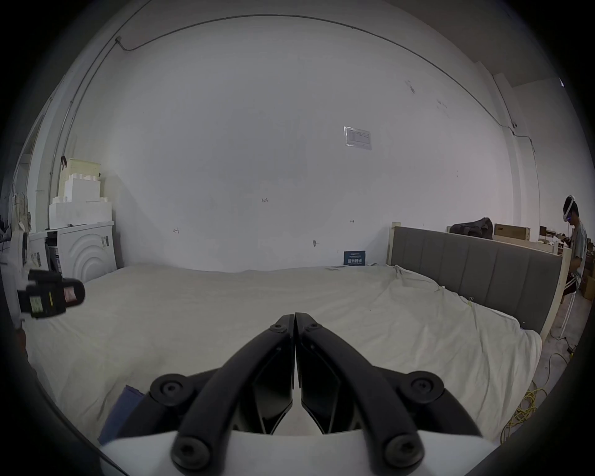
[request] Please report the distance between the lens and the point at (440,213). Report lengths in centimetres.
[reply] around 135.3 centimetres
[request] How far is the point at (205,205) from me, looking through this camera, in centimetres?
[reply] around 106.9 centimetres
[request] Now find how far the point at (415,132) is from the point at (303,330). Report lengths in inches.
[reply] around 74.0 inches
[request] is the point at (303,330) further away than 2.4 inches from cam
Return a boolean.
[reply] true
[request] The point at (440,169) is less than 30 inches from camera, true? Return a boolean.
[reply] false
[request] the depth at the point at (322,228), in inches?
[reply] around 47.4 inches
